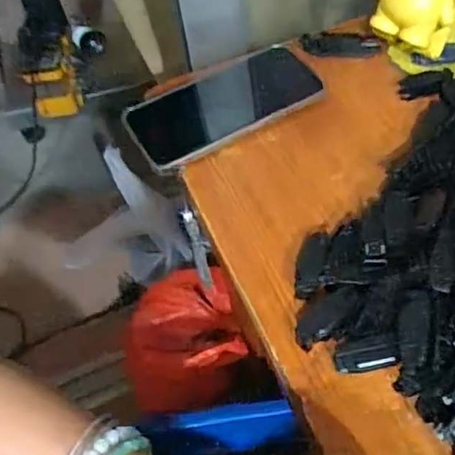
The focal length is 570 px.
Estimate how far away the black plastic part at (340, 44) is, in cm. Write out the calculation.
Opposite edges: (299, 43), (382, 46)
Physical size ≈ 7.9 cm
Apparent size = sqrt((382 - 299)^2 + (46 - 43)^2) = 83 px
Distance = focal length * physical size / apparent size = 570 * 7.9 / 83 = 54.3 cm
